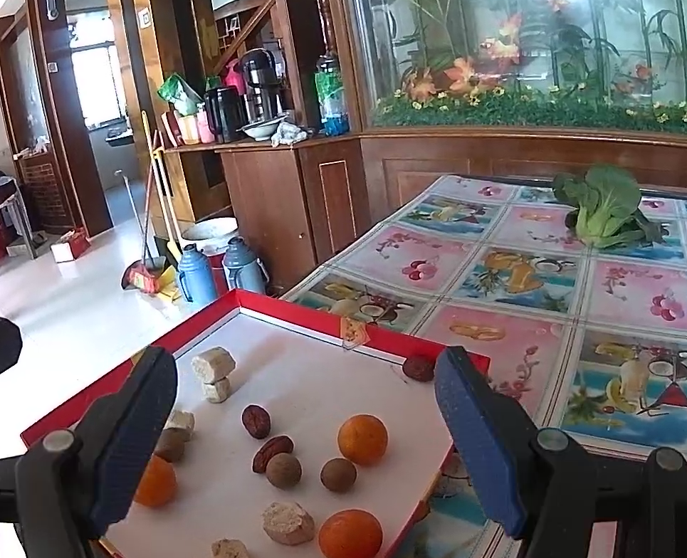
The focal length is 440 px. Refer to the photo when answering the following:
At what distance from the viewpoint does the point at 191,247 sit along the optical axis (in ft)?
5.756

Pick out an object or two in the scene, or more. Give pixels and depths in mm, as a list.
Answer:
- red-rimmed white tray (311, 314): 395 mm
- green leafy vegetable (603, 207): 466 mm
- patterned cloth (667, 324): 334 mm

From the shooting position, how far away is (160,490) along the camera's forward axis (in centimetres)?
23.0

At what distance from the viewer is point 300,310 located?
401 mm

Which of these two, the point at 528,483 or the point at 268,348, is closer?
the point at 528,483

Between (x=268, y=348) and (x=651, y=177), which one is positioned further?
(x=651, y=177)

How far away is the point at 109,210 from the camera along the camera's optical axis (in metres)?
3.555

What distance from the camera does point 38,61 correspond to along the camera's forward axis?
2624mm

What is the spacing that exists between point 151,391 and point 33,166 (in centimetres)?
443.8

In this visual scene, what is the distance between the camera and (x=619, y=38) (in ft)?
3.320

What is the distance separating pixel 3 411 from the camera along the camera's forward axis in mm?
1363

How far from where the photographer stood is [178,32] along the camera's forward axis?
182.7 cm

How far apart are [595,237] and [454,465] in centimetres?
36.1

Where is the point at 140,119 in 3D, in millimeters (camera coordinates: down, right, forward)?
(-826, -1059, 2014)

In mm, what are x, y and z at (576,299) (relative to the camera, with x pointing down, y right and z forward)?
(25, 239, 406)

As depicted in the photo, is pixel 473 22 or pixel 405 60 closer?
pixel 473 22

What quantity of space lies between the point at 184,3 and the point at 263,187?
3.755ft

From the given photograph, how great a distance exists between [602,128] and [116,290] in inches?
96.86
